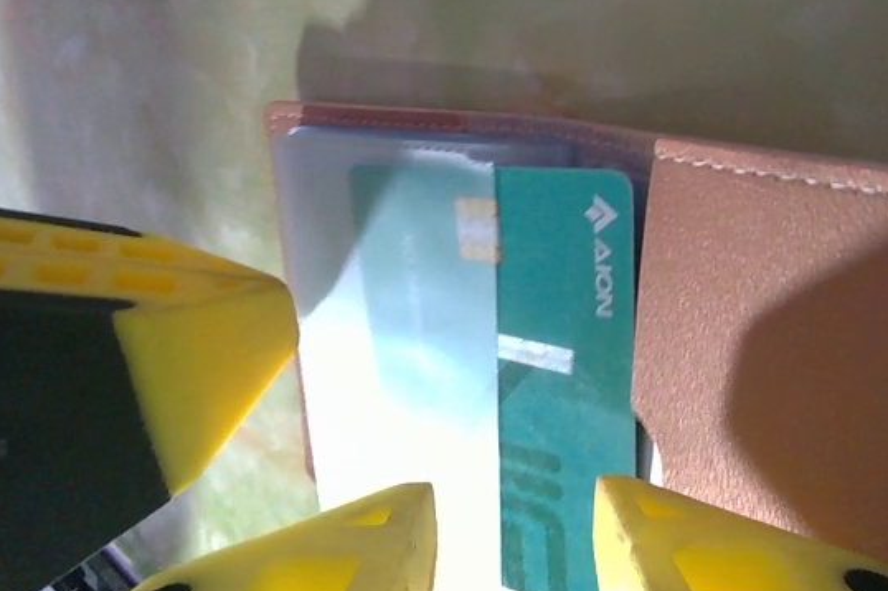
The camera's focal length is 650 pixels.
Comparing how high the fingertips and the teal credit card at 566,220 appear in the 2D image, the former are lower.
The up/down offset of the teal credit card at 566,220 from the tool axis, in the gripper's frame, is 3.7 centimeters up.
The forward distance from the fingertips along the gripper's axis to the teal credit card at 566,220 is 2.0 centimeters.
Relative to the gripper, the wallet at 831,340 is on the right.
